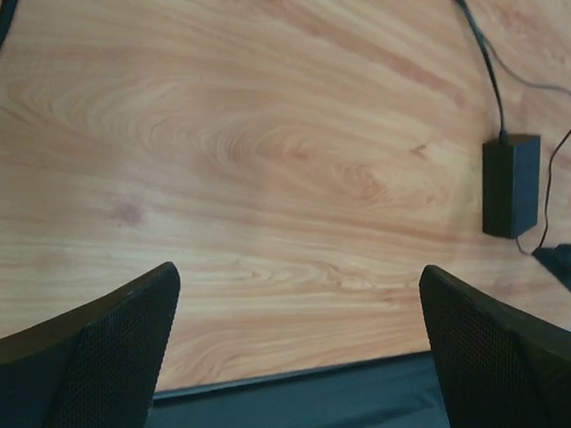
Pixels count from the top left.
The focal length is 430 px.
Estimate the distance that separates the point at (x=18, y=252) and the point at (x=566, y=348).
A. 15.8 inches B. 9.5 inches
B. 9.5 inches
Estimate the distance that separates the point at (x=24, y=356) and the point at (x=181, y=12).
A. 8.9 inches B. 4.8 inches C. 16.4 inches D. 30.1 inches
A. 8.9 inches
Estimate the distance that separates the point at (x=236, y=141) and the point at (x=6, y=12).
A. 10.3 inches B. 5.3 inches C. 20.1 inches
B. 5.3 inches
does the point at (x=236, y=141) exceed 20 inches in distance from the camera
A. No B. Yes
A. No
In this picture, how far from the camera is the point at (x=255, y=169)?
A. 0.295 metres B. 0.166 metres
A. 0.295 metres
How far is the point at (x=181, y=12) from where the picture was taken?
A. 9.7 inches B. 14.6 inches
A. 9.7 inches
